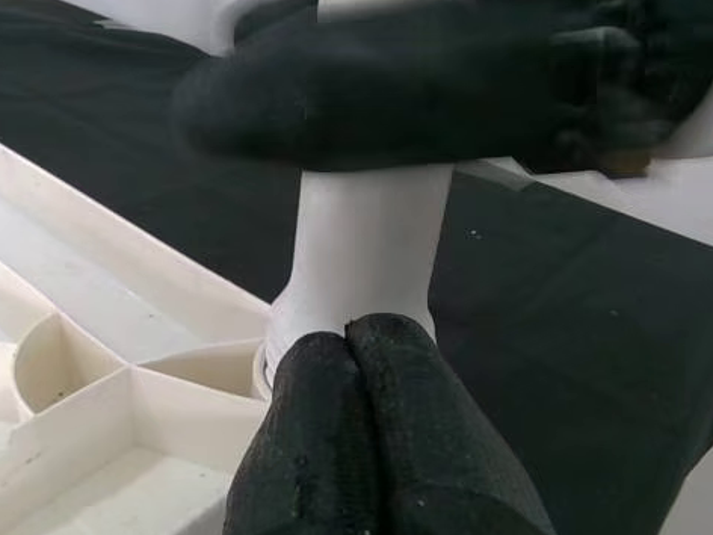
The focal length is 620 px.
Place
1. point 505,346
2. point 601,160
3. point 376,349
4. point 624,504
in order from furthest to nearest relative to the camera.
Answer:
point 505,346, point 624,504, point 601,160, point 376,349

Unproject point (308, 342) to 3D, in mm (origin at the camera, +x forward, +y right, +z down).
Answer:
(86, -7, 11)

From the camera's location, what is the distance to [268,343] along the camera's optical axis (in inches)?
6.91

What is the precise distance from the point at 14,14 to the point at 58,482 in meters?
0.83

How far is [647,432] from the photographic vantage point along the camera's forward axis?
25.1 centimetres

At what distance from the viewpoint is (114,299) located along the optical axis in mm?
207

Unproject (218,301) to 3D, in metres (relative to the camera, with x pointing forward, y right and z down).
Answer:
(0.199, -0.046, 0.011)

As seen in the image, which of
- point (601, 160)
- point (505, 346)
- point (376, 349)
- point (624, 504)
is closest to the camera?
point (376, 349)

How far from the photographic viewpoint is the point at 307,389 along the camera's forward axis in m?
0.07

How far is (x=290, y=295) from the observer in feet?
0.57

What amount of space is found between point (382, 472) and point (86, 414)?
4.74 inches

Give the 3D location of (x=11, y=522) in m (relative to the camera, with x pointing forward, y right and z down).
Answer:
(0.141, -0.084, 0.062)

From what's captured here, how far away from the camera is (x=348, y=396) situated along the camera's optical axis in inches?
2.79

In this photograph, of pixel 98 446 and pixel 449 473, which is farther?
pixel 98 446

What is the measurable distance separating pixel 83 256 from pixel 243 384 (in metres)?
0.09

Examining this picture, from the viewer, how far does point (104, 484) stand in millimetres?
155

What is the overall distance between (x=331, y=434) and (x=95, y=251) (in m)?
0.19

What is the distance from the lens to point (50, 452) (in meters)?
0.15

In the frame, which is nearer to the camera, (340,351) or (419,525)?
(419,525)

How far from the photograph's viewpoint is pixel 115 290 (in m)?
0.21

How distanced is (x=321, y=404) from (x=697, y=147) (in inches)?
3.16

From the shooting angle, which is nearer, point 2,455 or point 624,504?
point 2,455
